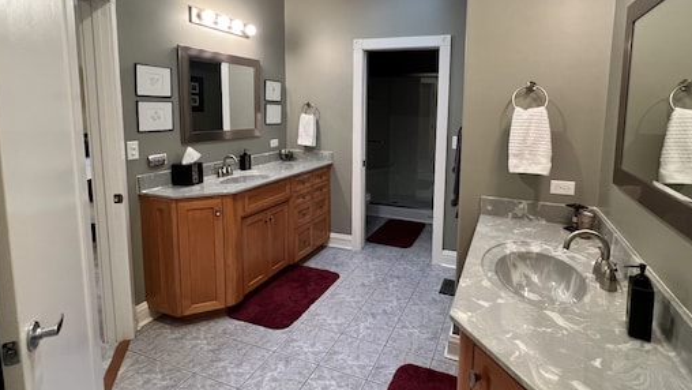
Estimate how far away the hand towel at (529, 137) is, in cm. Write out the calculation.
Opposite edges: (531, 107), (529, 174)
True span ≈ 34.0 cm
Span in pixels = √((531 − 529)² + (174 − 107)²) = 67 px
Focal length ≈ 350 px
Depth = focal length × true span ÷ span in pixels = 350 × 34.0 ÷ 67 = 177.6 cm
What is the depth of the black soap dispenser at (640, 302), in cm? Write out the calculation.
Opposite edges: (642, 263), (639, 340)
True span ≈ 21.8 cm
Span in pixels = √((642 − 639)² + (340 − 263)²) = 77 px
Depth = focal length × true span ÷ span in pixels = 350 × 21.8 ÷ 77 = 99.1 cm
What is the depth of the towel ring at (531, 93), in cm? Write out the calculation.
Opposite edges: (510, 97), (548, 97)
True span ≈ 19.9 cm
Span in pixels = 548 − 510 = 38 px
Depth = focal length × true span ÷ span in pixels = 350 × 19.9 ÷ 38 = 183.3 cm
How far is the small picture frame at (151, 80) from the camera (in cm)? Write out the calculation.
Opposite edges: (134, 80), (172, 80)
True span ≈ 24.4 cm
Span in pixels = 172 − 134 = 38 px
Depth = focal length × true span ÷ span in pixels = 350 × 24.4 ÷ 38 = 224.7 cm
